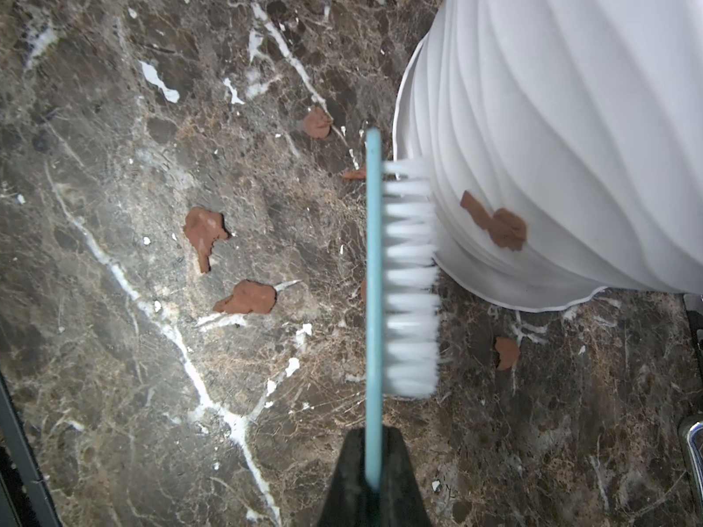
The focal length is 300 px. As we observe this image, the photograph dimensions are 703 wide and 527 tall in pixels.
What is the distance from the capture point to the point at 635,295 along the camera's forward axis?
0.235m

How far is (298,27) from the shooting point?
8.47 inches

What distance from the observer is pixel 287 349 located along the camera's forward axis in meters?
0.207

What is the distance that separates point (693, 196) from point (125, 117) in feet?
0.904

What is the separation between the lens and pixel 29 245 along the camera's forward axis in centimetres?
19.5

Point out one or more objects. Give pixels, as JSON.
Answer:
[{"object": "white bristles", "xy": [410, 283]}]

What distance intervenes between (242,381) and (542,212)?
19.7 cm

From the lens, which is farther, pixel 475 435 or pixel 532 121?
pixel 475 435

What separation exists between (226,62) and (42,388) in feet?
0.742

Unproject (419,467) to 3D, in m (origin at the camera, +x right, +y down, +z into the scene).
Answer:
(0.052, 0.142, 0.214)

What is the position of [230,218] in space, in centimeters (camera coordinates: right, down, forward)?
(-8.1, -2.8, 20.6)

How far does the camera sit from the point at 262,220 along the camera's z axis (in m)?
0.208

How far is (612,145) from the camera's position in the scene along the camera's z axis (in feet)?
0.240

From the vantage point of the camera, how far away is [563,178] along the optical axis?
0.090m

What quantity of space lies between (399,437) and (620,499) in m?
0.294

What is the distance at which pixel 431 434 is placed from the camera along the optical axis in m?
0.215

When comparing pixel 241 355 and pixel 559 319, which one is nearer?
pixel 241 355
